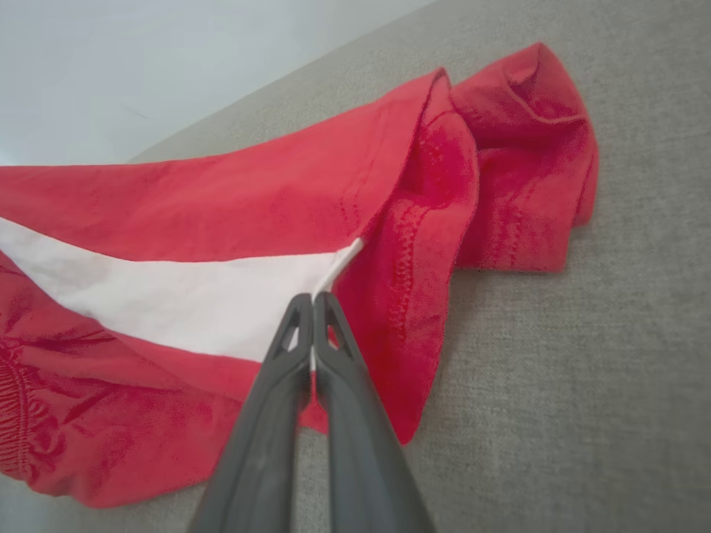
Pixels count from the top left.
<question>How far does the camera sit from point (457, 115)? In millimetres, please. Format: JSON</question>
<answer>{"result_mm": 127}</answer>
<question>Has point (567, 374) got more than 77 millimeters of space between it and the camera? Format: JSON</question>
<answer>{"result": true}</answer>
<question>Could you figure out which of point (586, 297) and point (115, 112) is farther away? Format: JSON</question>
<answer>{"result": "point (115, 112)"}</answer>
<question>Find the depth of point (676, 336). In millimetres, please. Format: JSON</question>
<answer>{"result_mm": 96}</answer>
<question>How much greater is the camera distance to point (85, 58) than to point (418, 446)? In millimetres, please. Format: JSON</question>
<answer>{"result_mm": 489}</answer>
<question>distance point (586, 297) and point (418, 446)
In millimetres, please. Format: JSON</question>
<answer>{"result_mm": 68}</answer>
